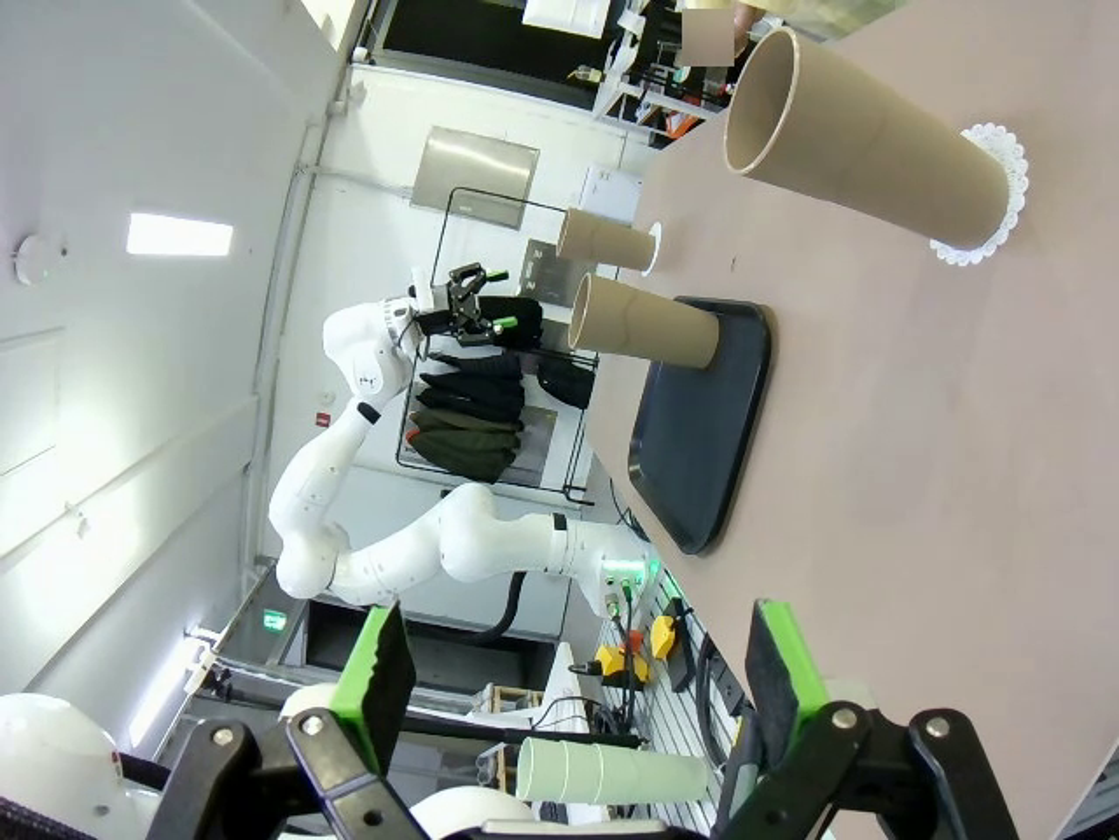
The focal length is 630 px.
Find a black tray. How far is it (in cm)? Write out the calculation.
Location: (696, 415)
Opposite edges: (666, 529), (729, 301)
Size in pixels = sqrt((729 - 666)^2 + (529 - 301)^2) = 237 px
Actual size: about 26.5 cm
Distance = focal length * actual size / size in pixels = 630 * 26.5 / 237 = 70.4 cm
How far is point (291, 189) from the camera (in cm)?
367.3
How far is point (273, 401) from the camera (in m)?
4.251
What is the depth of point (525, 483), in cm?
469.4
